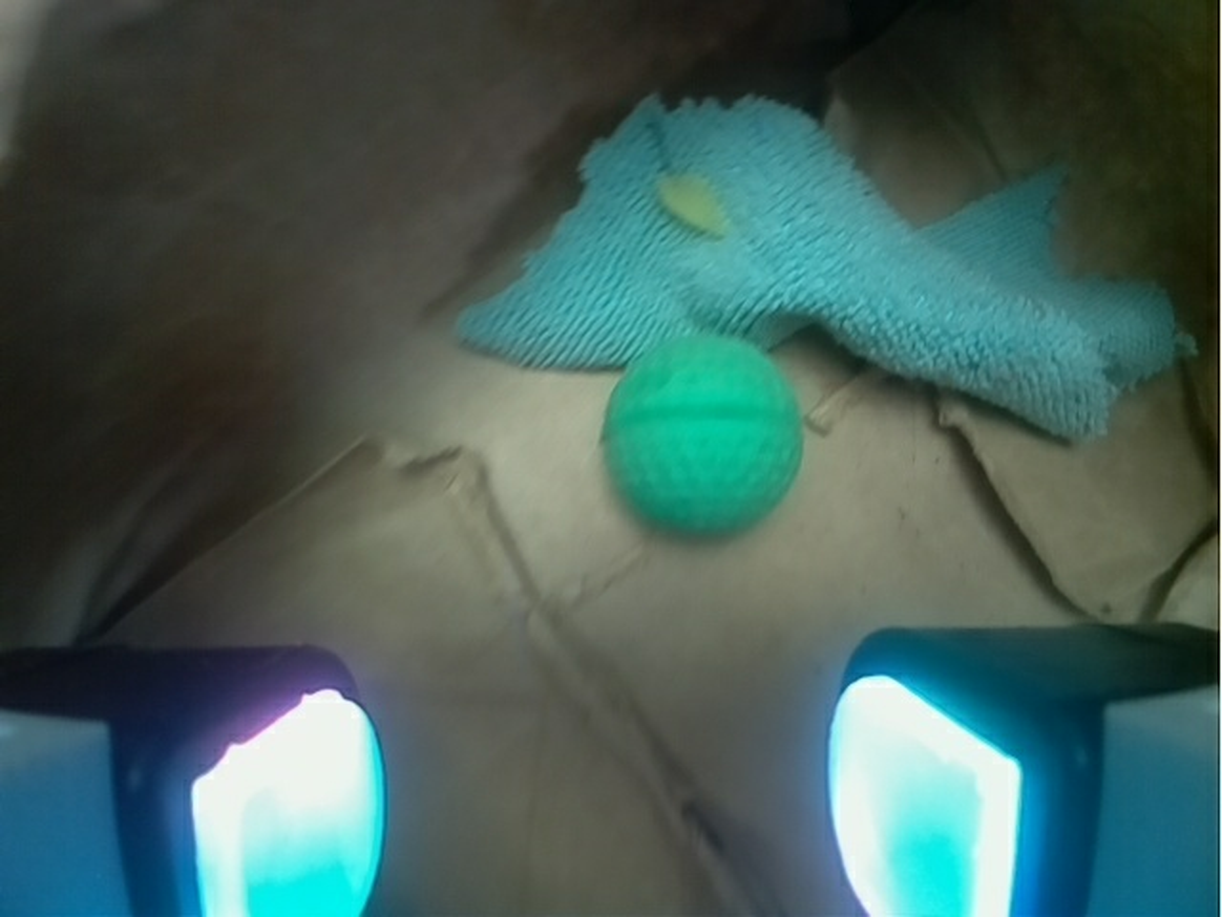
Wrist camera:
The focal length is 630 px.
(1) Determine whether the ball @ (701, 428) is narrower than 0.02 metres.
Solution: No
